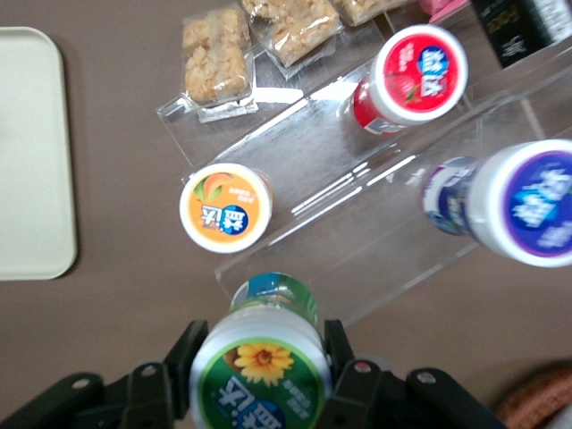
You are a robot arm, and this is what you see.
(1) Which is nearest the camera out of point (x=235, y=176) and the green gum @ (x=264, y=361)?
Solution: the green gum @ (x=264, y=361)
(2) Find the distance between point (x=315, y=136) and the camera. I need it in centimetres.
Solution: 36.6 cm
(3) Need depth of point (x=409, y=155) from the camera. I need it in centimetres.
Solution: 23.8 cm
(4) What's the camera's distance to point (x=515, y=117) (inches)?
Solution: 8.9 in
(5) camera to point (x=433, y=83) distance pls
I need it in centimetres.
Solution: 20.1 cm
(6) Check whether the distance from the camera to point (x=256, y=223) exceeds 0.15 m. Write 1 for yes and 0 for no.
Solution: 1
